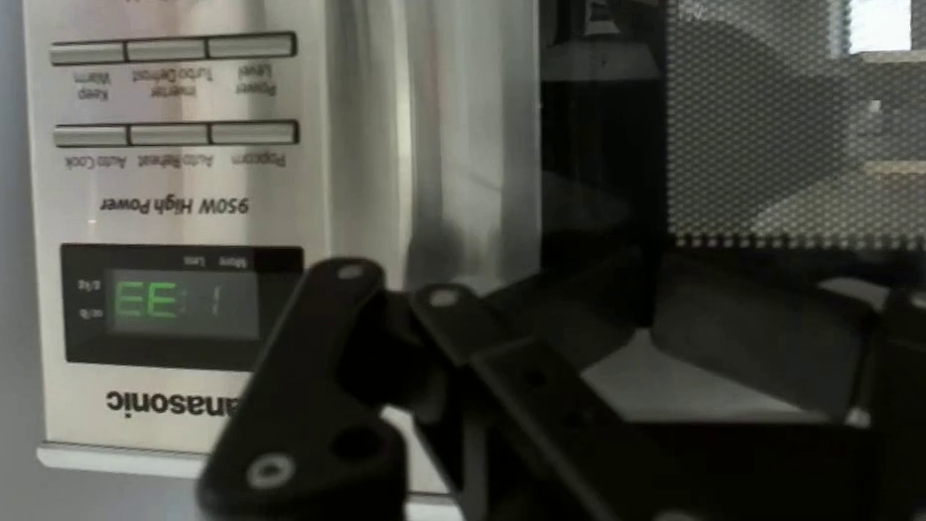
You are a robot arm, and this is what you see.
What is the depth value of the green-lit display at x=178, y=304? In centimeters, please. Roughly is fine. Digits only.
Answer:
18
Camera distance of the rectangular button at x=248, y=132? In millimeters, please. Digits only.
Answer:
173
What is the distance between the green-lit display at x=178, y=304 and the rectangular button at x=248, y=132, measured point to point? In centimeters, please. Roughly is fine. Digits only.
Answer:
5
